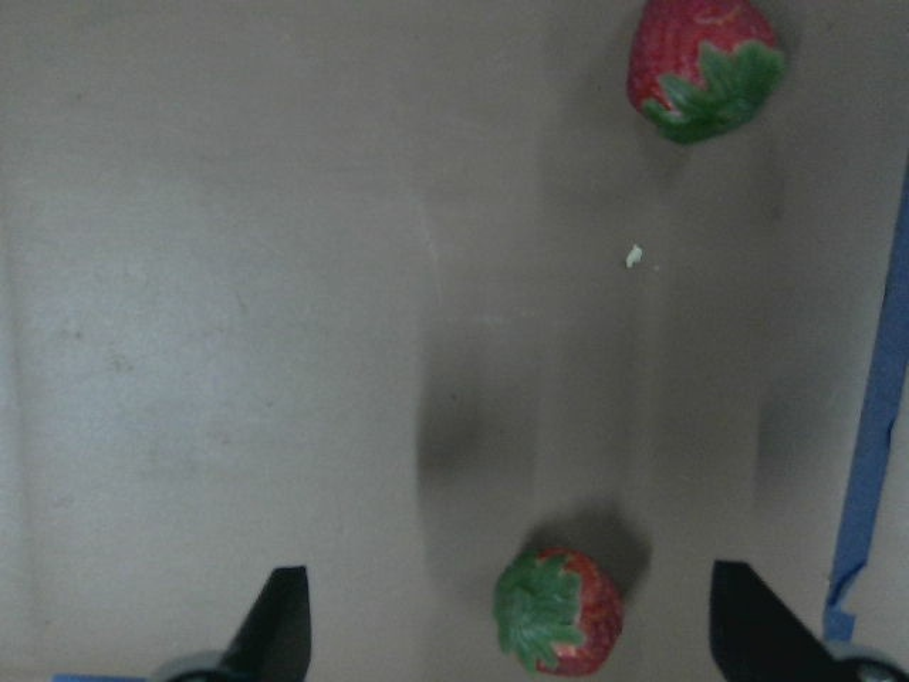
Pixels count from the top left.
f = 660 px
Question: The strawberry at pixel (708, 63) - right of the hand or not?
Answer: Yep

